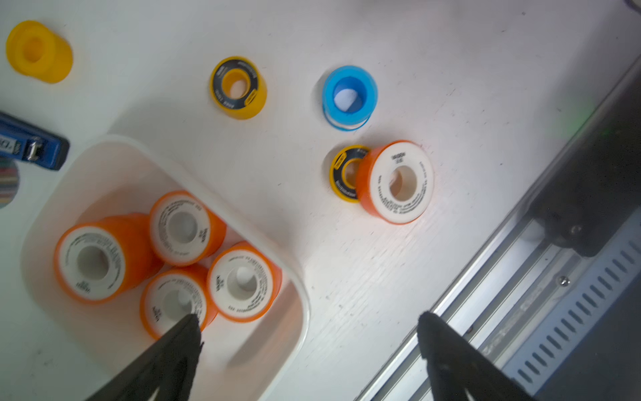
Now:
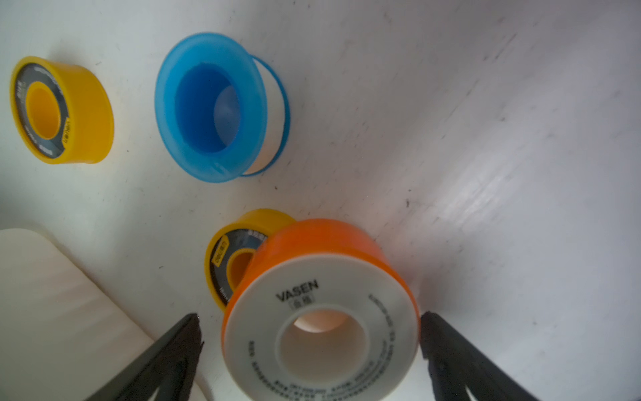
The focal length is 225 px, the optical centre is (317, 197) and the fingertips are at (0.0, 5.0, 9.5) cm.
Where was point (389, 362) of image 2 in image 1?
[424, 194]
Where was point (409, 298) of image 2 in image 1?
[431, 166]
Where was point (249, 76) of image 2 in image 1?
[372, 86]
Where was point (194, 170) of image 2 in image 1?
[338, 119]
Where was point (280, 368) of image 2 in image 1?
[388, 191]
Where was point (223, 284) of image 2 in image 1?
[338, 179]
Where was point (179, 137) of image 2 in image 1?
[332, 105]
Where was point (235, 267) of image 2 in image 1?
[348, 167]
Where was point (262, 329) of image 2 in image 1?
[385, 171]
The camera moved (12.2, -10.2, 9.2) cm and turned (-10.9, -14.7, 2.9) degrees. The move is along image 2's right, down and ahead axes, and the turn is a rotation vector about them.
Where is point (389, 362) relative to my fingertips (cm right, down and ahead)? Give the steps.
Same point in image 1: (424, 194)
Lens distortion: small
With the camera's turn undone = (424, 194) rotated by (10.9, 14.7, -2.9) degrees = (510, 137)
Disparity in y = 137 - 362 = -225 px
Pixels from centre = 137 - 197 = -60 px
Depth = (focal length * move down - pixels from centre * move ahead) / disparity = (225 * (-10.2) - (-60) * 9.2) / (-225) = (-2295 - (-552)) / (-225) = -1743 / (-225) = 7.7 cm
Right of the camera ≈ 2.5 cm
Down from the camera ≈ 5.2 cm
Offset = (right, down, depth) - fingertips = (2.5, 5.2, 7.7) - (0.0, 5.0, 9.5) = (2.5, 0.2, -1.8) cm
Would the fingertips close on that exact spot? maybe
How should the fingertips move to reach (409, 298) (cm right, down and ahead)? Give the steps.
Same point in image 1: (431, 166)
Lens distortion: small
With the camera's turn undone = (431, 166) rotated by (10.9, 14.7, -2.9) degrees = (523, 100)
Disparity in y = 100 - 298 = -198 px
Pixels from centre = 100 - 197 = -97 px
Depth = (focal length * move down - pixels from centre * move ahead) / disparity = (225 * (-10.2) - (-97) * 9.2) / (-198) = (-2295 - (-892.4)) / (-198) = -1402.6 / (-198) = 7.1 cm
Right of the camera ≈ 2.9 cm
Down from the camera ≈ 3.0 cm
Offset = (right, down, depth) - fingertips = (2.9, 3.0, 7.1) - (0.0, 5.0, 9.5) = (2.9, -2.0, -2.4) cm
Would the fingertips close on that exact spot? no
